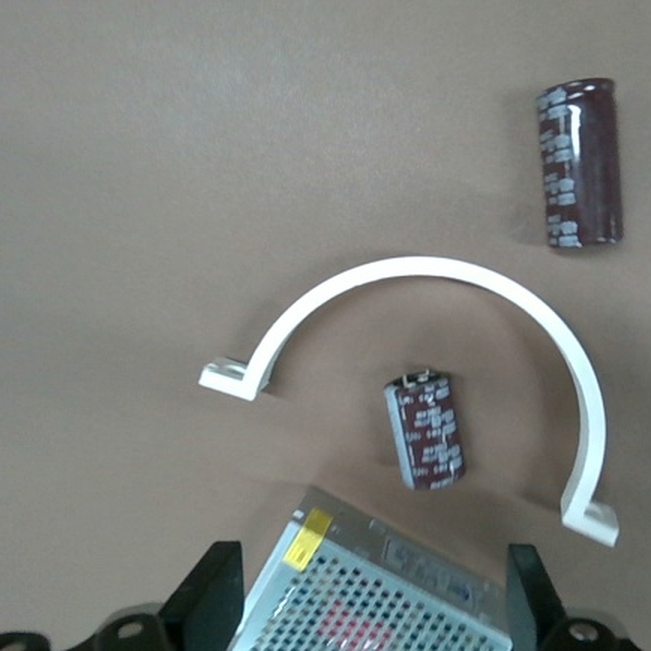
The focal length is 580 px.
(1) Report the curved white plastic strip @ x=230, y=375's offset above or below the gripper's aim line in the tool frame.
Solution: 5.0 centimeters up
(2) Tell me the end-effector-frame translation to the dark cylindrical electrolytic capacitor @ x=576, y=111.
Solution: 7.4 centimeters right, 15.3 centimeters up, 6.9 centimeters forward
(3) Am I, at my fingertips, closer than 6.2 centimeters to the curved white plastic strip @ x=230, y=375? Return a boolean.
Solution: False
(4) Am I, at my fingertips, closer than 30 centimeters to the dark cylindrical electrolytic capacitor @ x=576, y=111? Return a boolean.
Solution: True
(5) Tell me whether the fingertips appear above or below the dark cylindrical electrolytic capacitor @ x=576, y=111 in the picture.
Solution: Below
